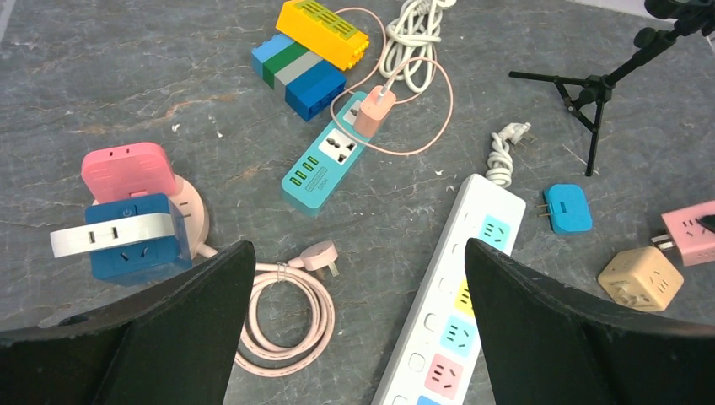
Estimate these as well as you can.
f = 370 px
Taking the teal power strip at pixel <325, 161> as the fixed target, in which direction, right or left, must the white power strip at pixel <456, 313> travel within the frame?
Left.
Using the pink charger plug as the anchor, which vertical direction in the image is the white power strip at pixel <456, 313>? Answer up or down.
Down.
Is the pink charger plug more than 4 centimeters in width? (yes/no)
No.
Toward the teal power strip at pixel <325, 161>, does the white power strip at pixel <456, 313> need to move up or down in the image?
Up.
